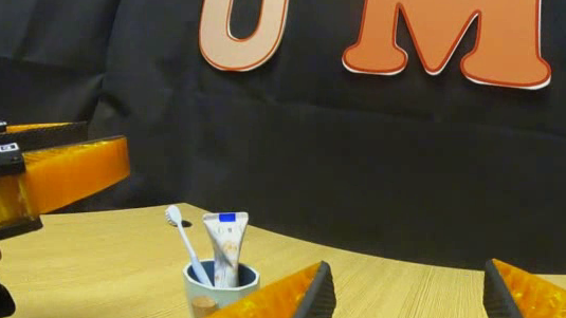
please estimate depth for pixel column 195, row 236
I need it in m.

0.651 meters

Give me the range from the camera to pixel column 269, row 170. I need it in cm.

68.4 centimeters

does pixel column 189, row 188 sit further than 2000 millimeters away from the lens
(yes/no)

No

